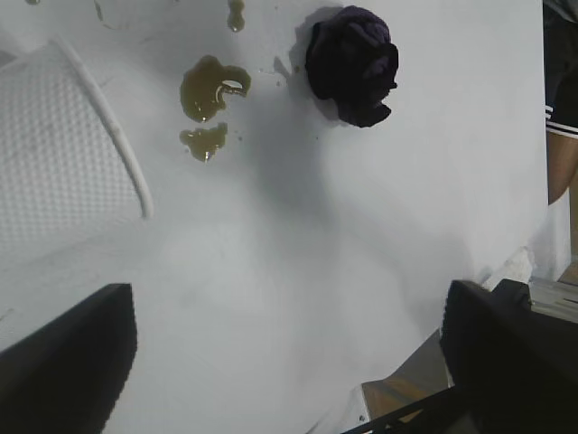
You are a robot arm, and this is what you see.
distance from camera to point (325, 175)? 0.365 m
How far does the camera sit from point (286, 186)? 0.342 m
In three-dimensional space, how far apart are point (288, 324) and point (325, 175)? 0.120 m
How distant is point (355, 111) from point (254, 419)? 0.245 m
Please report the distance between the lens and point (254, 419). 0.361 m
